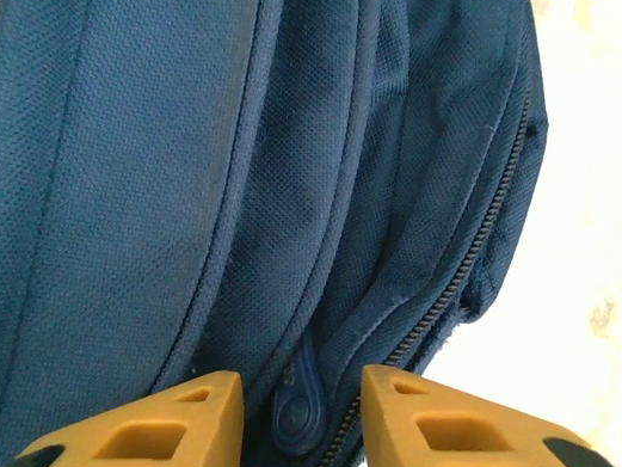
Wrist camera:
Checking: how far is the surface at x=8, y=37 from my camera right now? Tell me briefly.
Seen from the camera, the surface at x=8, y=37 lies at a depth of 7.7cm.
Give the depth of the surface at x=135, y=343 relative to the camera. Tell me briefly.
The z-distance from the camera to the surface at x=135, y=343 is 9.7cm.
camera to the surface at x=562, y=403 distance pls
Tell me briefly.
Seen from the camera, the surface at x=562, y=403 lies at a depth of 21.2cm.
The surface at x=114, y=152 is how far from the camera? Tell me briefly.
Looking through the camera, the surface at x=114, y=152 is about 9.1cm away.
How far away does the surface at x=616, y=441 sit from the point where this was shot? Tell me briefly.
The camera sees the surface at x=616, y=441 at a depth of 22.3cm.
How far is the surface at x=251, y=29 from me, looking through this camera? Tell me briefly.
The depth of the surface at x=251, y=29 is 9.8cm.
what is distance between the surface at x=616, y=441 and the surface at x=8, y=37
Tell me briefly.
Measured point to point, the surface at x=616, y=441 and the surface at x=8, y=37 are 27.6cm apart.
